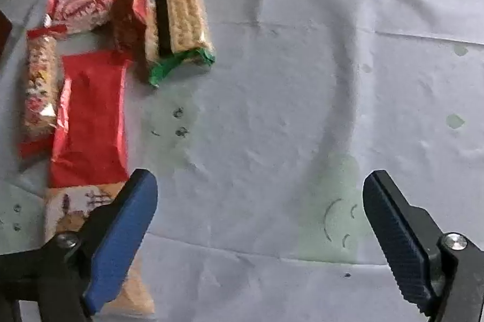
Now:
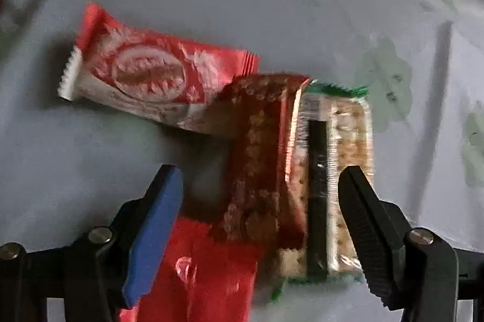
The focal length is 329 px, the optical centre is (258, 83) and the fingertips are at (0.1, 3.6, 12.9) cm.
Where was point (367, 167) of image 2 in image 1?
out of view
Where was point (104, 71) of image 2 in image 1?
[60, 17]
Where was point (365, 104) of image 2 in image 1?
out of view
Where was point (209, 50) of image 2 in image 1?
out of view
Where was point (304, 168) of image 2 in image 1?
[154, 10]
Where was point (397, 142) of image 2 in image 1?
out of view
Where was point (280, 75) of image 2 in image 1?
out of view
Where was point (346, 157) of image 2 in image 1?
out of view
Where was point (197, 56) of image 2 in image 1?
out of view
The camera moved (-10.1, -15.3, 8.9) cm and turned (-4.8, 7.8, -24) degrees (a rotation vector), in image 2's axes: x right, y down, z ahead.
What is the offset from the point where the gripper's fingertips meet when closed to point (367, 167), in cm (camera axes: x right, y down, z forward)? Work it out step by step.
Match in image 1: out of view, so can't triangulate
Depth ≈ 15.2 cm
Right of the camera ≈ 5.3 cm
Down from the camera ≈ 4.1 cm
From the fingertips = (right, down, depth) - fingertips = (5.3, 4.1, 15.2) - (0.1, 3.6, 12.9) = (5.2, 0.5, 2.3) cm
Between the fingers? no
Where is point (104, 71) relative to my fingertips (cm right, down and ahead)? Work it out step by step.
Match in image 1: (60, 17)
Lens distortion: too large to triangulate
Depth ≈ 13.9 cm
Right of the camera ≈ -7.1 cm
Down from the camera ≈ -0.5 cm
From the fingertips = (right, down, depth) - fingertips = (-7.1, -0.5, 13.9) - (0.1, 3.6, 12.9) = (-7.2, -4.1, 1.0) cm
Between the fingers? no
